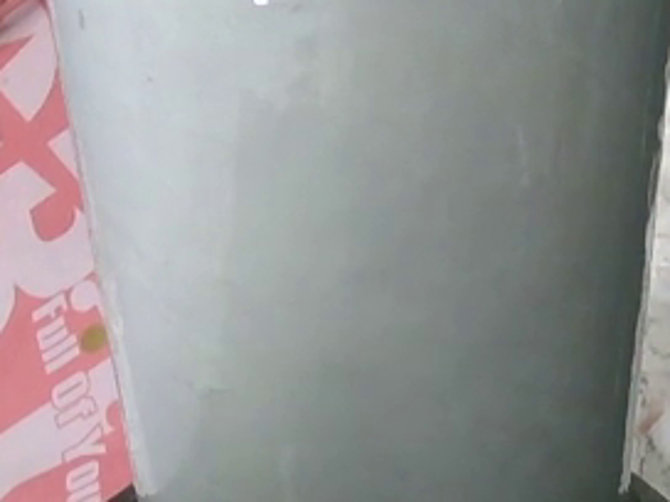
how far is point x=166, y=328 from point x=533, y=134 in real life
Measure in millimeters. 39
how far is point x=131, y=141 from point x=166, y=387 in real life
Measure in millimeters. 24
how far is point x=279, y=473 from point x=282, y=207 in real life
Measure in millimeters. 26
What depth would a depth sensor at the camera report for point x=533, y=134 in millimeters? 84
Estimate the distance between the camera and point x=279, y=473. Measure in millimeters. 92
How far does point x=131, y=141 lie from the point of view of this shot in millimeters? 88
Could you estimate how far point x=166, y=328 is from the camera in millimeters? 93
